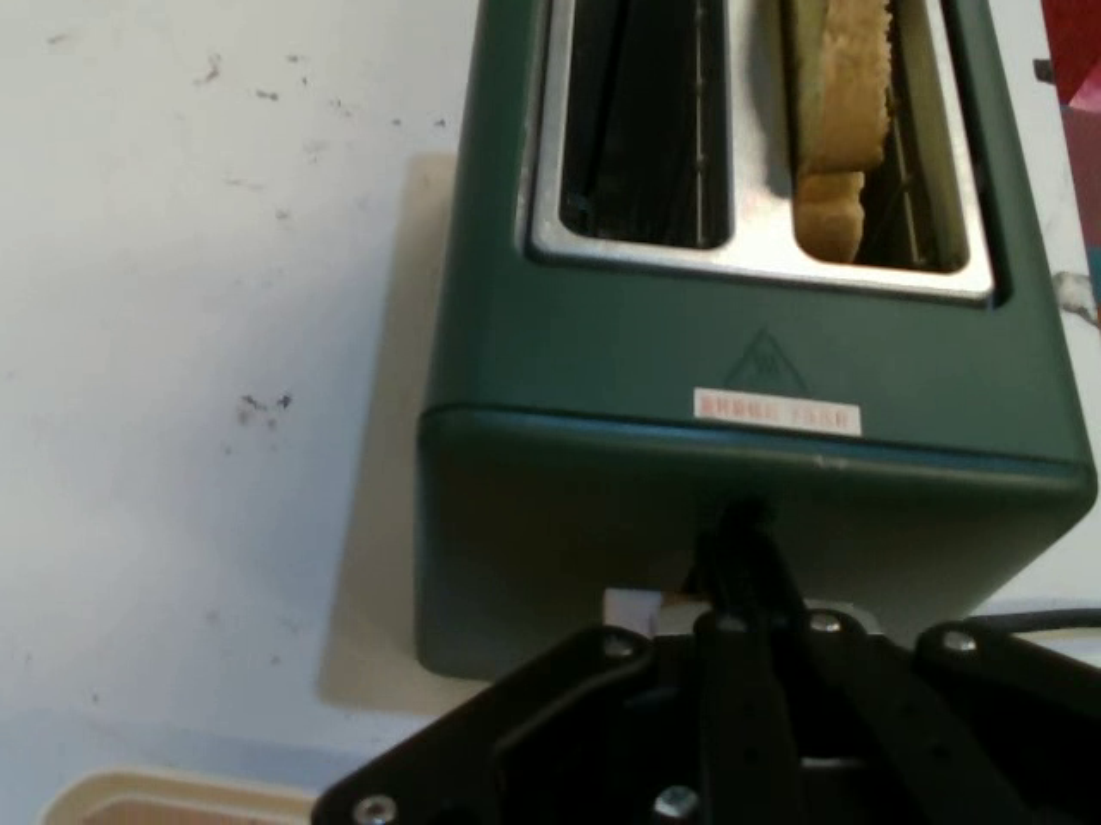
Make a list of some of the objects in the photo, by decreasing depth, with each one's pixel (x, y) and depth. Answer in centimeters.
1. bread slice: [830, 215], 21.1 cm
2. bread slice: [842, 54], 19.4 cm
3. green toaster: [637, 342], 19.0 cm

